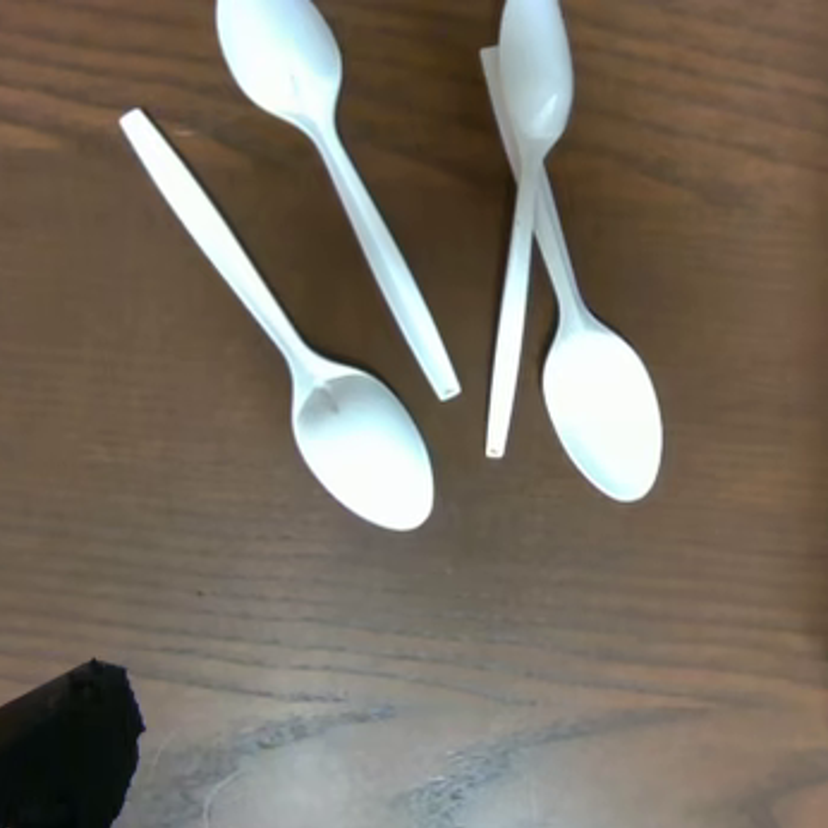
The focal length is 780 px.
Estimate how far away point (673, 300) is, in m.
0.280
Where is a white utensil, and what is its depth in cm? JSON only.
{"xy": [360, 443], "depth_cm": 25.6}
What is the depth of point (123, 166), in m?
0.261
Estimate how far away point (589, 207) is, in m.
0.279
